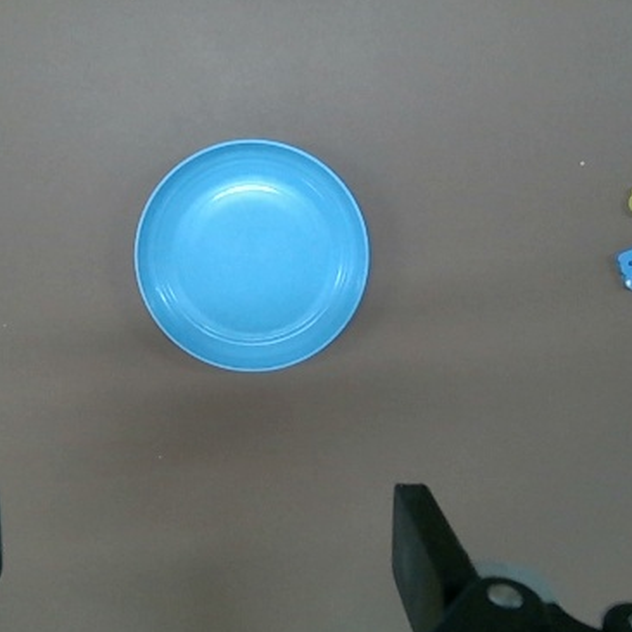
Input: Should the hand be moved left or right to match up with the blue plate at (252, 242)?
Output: right
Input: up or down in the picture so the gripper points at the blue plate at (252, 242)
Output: up
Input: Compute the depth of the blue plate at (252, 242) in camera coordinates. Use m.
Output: 0.577
